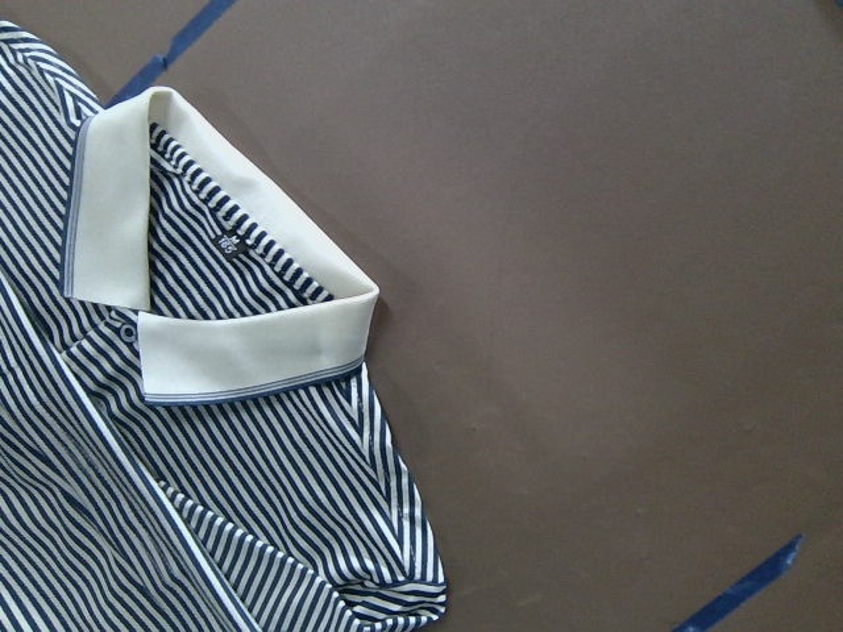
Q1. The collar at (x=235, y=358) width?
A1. around 10 centimeters

